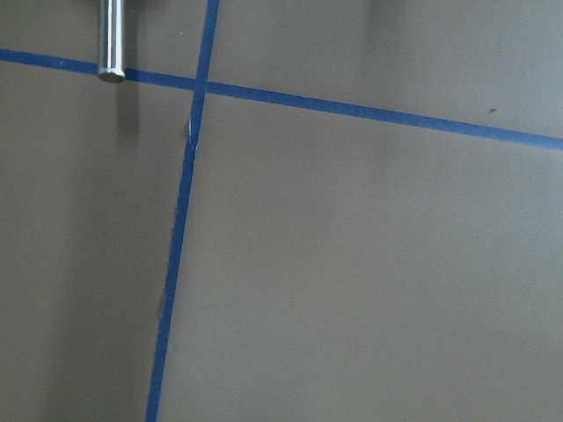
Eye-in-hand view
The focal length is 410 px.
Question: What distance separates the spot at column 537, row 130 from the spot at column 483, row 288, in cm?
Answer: 15.1 cm

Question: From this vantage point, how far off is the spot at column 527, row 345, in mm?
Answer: 371 mm

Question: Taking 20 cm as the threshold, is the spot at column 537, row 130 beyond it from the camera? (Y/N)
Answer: Y

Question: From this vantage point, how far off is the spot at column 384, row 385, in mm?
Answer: 364 mm

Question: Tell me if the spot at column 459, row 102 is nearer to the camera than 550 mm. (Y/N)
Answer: Y

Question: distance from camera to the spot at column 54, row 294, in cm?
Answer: 34.8 cm

